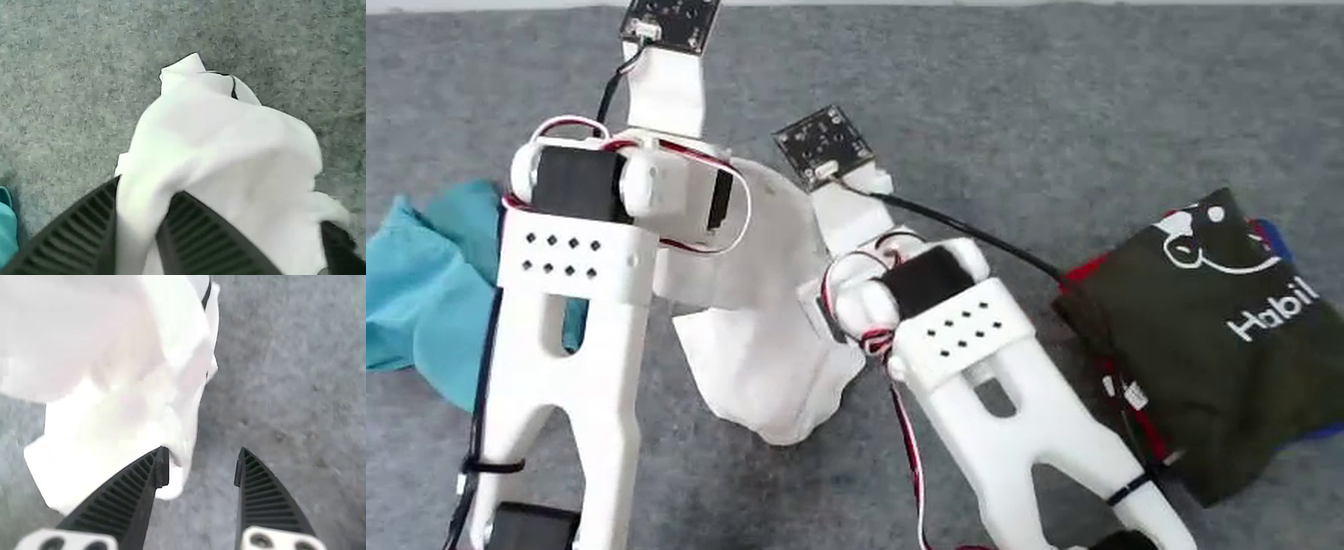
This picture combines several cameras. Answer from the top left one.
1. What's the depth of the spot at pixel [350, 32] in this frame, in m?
That's 0.286 metres.
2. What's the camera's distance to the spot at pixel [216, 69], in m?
It's about 0.281 metres away.
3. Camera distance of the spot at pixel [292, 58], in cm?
It's about 28.3 centimetres away.
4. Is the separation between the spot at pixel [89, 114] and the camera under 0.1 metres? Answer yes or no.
no
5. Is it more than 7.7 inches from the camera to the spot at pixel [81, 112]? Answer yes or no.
yes
